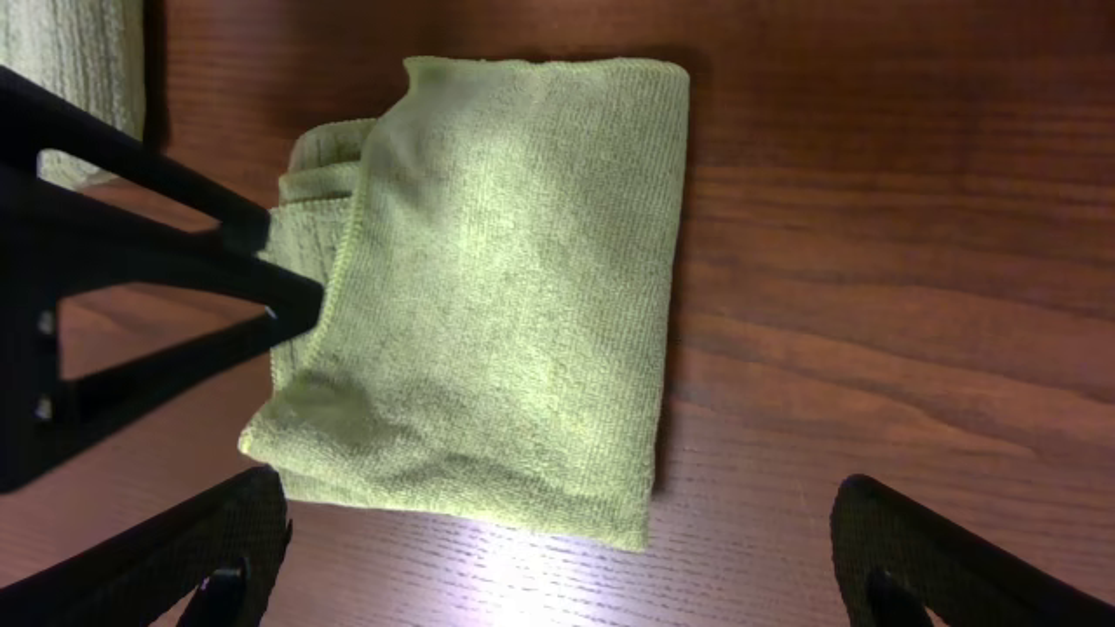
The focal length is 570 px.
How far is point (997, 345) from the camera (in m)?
0.184
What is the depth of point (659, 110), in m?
0.183
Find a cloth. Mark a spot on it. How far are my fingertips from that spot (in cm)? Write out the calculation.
Where the fingertips would meet: at (551, 518), depth: about 9.5 cm
Cloth: at (466, 401), depth: about 20.3 cm
Forward = object depth - fingertip depth = 20.3 - 9.5 = 10.8 cm
Right of the fingertips: about -3.1 cm
Down from the fingertips: about -0.2 cm
Straight-line distance = sqrt(forward^2 + right^2 + down^2) = sqrt(10.8^2 + (-3.1)^2 + (-0.2)^2) = 11.2 cm
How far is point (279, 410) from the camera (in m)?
0.201
